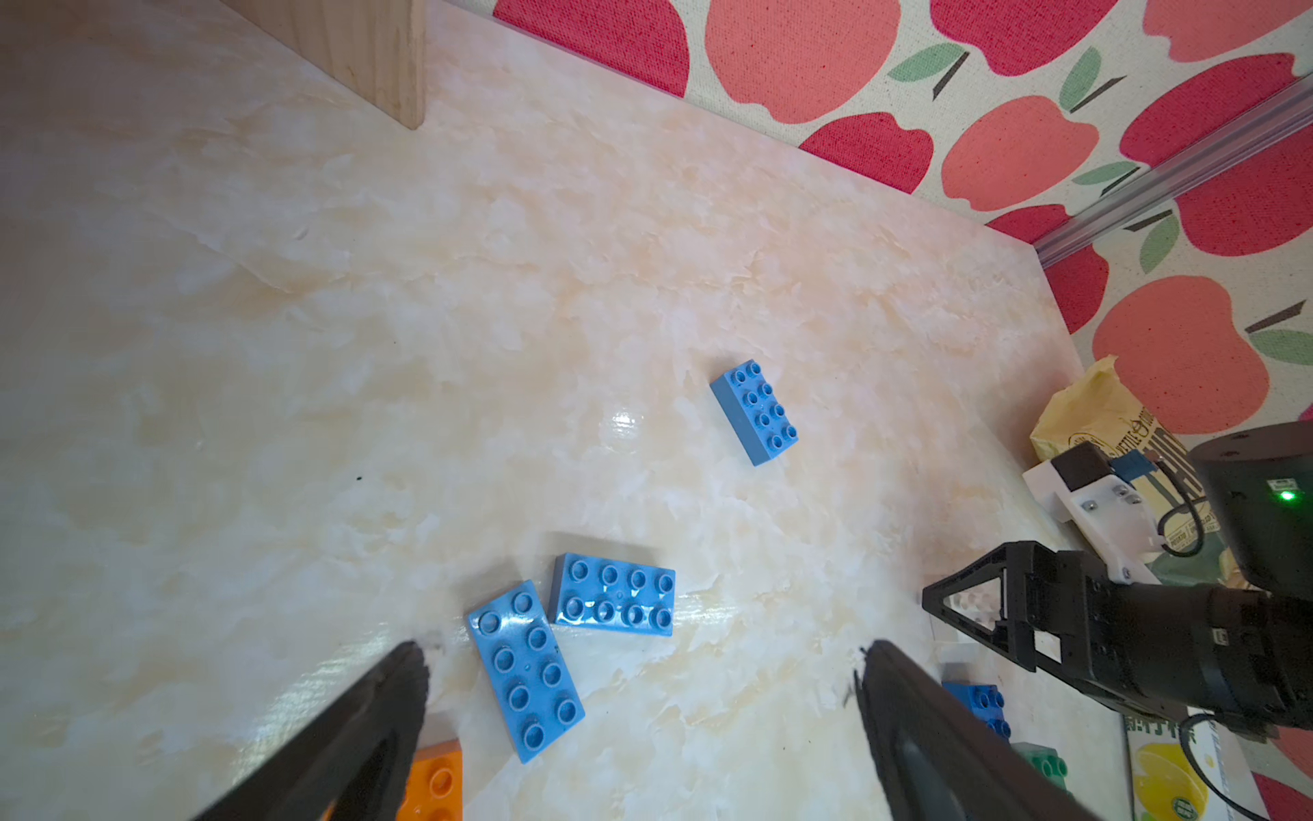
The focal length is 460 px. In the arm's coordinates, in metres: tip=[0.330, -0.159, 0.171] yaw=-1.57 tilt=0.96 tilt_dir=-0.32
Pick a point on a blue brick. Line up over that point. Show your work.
Blue brick: pixel (513, 637)
Spot straight below the gripper: (523, 641)
Error right in the picture ~ -0.005 m
Error up in the picture ~ 0.002 m
Picture right, in the arm's axes = (cos(yaw), sin(yaw)) = (cos(-1.57), sin(-1.57)) = (0.001, -1.000)
Picture up, in the arm's axes = (-sin(yaw), cos(yaw)) = (1.000, 0.001)
Move = error right * picture right + error up * picture up = -0.005 * (0.001, -1.000) + 0.002 * (1.000, 0.001) = (0.002, 0.005) m
Target = tip + move = (0.330, -0.159) + (0.002, 0.005) = (0.332, -0.154) m
Distance to move = sqrt(0.002**2 + 0.005**2) = 0.005 m
Lined up before the move (within 0.02 m)? 0.005 < 0.02, so yes
